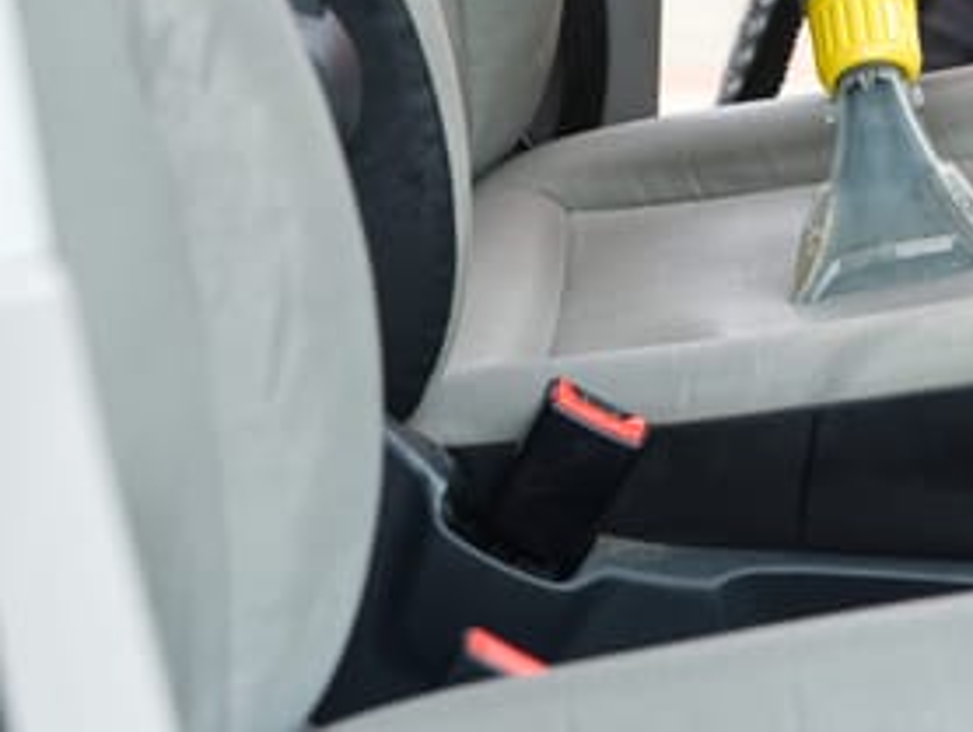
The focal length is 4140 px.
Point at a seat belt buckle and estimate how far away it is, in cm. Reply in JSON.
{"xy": [561, 481], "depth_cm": 197.6}
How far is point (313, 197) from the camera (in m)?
1.64
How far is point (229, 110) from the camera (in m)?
1.60
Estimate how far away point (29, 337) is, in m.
1.39
